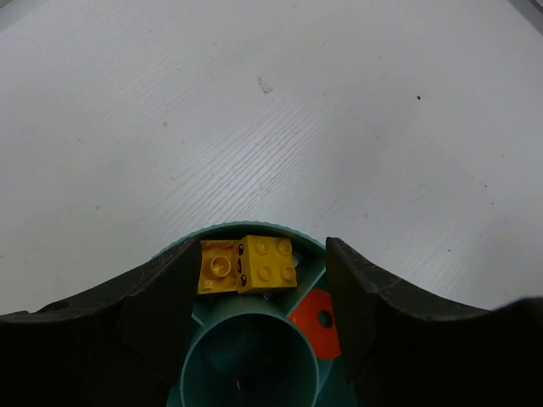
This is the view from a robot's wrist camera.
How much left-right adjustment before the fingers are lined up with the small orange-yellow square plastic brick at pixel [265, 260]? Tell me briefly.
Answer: Maybe 0.001 metres to the right.
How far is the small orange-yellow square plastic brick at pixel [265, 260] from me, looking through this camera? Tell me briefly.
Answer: I'd say 0.182 metres.
